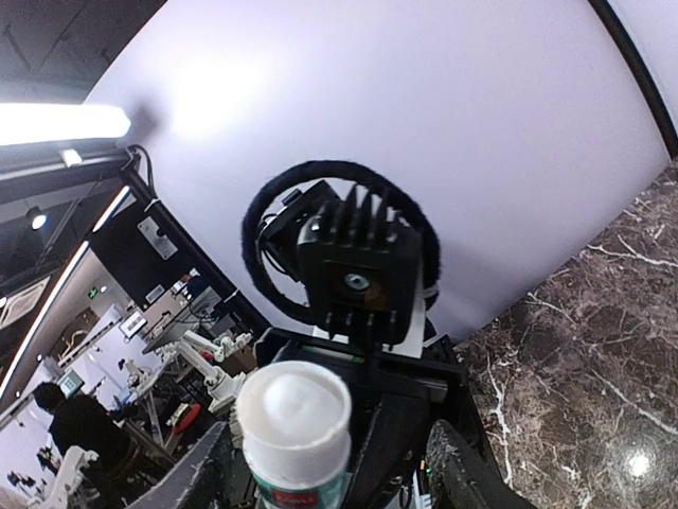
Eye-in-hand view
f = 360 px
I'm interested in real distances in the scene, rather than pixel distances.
- distance the point at [32, 257] to the point at [541, 389]: 5.22 meters
- farther of the point at [106, 362] and the point at [144, 458]: the point at [106, 362]
- camera depth of the point at [32, 257]: 3.61 meters
- the point at [541, 389]-the point at [226, 397] closer to camera: the point at [541, 389]
- camera-to-point at [325, 283] distance: 0.11 meters
- depth reading for the point at [83, 402]: 1.85 meters
